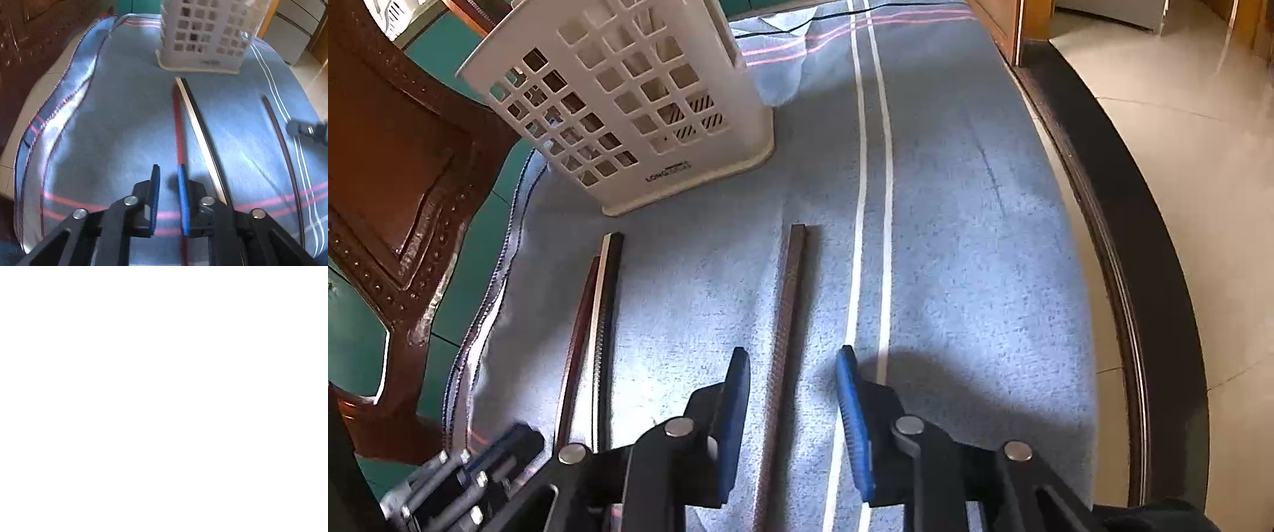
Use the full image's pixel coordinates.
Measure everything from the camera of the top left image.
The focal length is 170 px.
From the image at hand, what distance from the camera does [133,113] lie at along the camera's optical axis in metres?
0.173

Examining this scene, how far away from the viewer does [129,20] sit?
0.286 m

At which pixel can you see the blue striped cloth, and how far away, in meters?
[121, 129], 0.160 meters

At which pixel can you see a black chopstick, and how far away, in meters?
(206,133), 0.174 meters

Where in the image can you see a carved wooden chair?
[12, 35]

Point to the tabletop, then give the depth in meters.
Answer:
(107,143), 0.148 meters

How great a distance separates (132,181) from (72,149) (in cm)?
6.2

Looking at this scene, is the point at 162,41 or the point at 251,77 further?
the point at 251,77

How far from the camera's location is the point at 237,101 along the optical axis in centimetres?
20.9

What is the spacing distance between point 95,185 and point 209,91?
17.7cm

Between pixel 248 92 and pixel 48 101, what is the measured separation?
274 mm

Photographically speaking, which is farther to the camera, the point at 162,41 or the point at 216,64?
the point at 216,64

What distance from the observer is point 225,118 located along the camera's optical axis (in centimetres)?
19.0

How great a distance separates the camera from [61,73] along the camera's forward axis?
193 mm

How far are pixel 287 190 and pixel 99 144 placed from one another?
0.206 metres

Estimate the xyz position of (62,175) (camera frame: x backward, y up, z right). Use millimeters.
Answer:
(-119, -37, -85)

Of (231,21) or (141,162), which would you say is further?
(231,21)

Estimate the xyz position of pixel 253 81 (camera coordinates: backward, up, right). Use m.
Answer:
(-0.243, 0.087, 0.152)

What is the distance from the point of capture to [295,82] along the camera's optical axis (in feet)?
0.832

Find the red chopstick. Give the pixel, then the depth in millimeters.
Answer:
(179, 127), 173 millimeters

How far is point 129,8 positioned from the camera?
3.885 ft

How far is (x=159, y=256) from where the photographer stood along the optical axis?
10.5 cm
